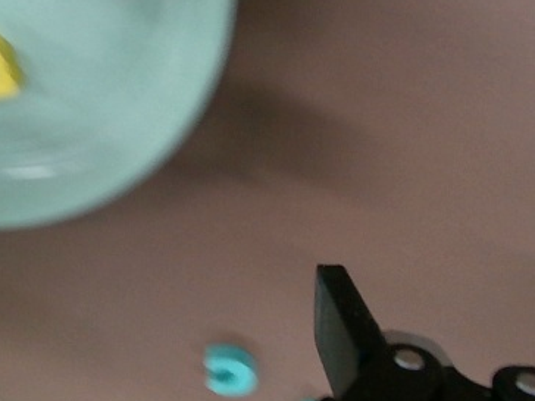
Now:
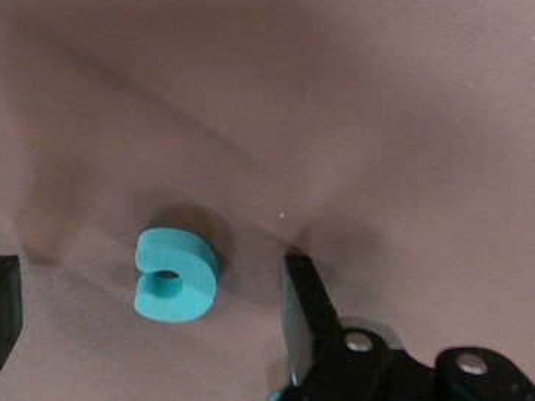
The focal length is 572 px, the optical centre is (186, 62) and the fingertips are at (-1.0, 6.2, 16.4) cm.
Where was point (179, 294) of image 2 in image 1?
[234, 381]
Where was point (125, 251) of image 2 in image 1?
[198, 357]
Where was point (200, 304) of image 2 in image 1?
[246, 386]
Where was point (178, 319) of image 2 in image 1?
[237, 395]
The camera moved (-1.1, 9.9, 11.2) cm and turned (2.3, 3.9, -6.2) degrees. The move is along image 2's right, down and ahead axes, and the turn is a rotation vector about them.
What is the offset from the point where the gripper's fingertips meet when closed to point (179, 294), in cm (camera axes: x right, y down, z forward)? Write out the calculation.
In image 1: (234, 381)
Lens distortion: small
Corrected for the turn = (234, 381) rotated by (-2.3, -3.9, 6.2) degrees = (159, 413)
Parallax in y = 413 - 294 = 119 px
Pixels from centre = 413 - 62 = 351 px
Depth = (focal length × move down - pixels from centre × move ahead) / parallax = (572 × 9.9 - 351 × 11.2) / 119 = (5662.8 - 3931.2) / 119 = 1731.6 / 119 = 14.6 cm
Right of the camera = (x - centre x) × depth / focal length = (179 - 186) × 14.6 / 572 = -0.2 cm
Down from the camera = (y - centre y) × depth / focal length = (294 - 62) × 14.6 / 572 = 5.9 cm
Offset = (right, down, depth) - fingertips = (-0.2, 5.9, 14.6) - (-1.0, 6.2, 16.4) = (0.8, -0.3, -1.8) cm
Between the fingers? yes
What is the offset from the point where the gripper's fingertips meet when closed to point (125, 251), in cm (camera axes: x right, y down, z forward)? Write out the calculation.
In image 1: (198, 357)
Lens distortion: small
Corrected for the turn = (198, 357) rotated by (-2.3, -3.9, 6.2) degrees = (125, 385)
Parallax in y = 385 - 251 = 134 px
Pixels from centre = 385 - 62 = 323 px
Depth = (focal length × move down - pixels from centre × move ahead) / parallax = (572 × 9.9 - 323 × 11.2) / 134 = (5662.8 - 3617.6) / 134 = 2045.2 / 134 = 15.3 cm
Right of the camera = (x - centre x) × depth / focal length = (125 - 186) × 15.3 / 572 = -1.6 cm
Down from the camera = (y - centre y) × depth / focal length = (251 - 62) × 15.3 / 572 = 5.1 cm
Offset = (right, down, depth) - fingertips = (-1.6, 5.1, 15.3) - (-1.0, 6.2, 16.4) = (-0.6, -1.1, -1.1) cm
Between the fingers? maybe
